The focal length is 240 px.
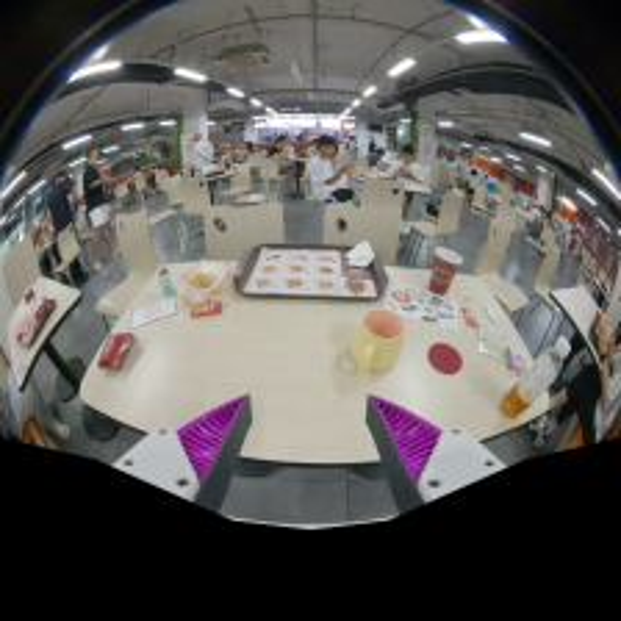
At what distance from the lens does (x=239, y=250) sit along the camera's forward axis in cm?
100.8

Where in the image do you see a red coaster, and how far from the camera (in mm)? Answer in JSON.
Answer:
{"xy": [444, 359], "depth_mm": 488}

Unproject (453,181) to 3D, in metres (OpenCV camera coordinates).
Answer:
(3.994, -3.596, 5.200)

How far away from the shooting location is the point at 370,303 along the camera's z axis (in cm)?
64.0

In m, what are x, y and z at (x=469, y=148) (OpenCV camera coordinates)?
(5.053, -5.130, 5.005)

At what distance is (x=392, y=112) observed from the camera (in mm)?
5271

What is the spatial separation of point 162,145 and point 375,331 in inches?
309.51

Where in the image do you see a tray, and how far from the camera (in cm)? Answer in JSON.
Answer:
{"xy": [306, 273], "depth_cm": 73.1}

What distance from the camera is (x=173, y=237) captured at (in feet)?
10.493

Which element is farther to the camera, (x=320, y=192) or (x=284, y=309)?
(x=320, y=192)

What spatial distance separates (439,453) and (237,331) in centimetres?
52.4

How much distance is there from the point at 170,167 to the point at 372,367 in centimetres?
776.7

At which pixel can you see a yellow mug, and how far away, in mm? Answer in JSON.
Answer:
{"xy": [378, 339], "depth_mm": 416}

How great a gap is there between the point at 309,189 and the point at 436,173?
16.148ft

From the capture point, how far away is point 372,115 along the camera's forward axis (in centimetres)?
548.1

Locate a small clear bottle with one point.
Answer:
(167, 284)

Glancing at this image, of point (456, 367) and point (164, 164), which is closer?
point (456, 367)

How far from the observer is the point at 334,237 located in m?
0.979

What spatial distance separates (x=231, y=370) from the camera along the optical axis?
1.519 ft

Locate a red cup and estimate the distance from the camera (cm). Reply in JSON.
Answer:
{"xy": [447, 270], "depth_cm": 61.2}

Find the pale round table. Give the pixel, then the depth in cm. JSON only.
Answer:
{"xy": [278, 375], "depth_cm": 45.8}

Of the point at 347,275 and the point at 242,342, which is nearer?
the point at 242,342

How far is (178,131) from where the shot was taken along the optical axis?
462.8 centimetres
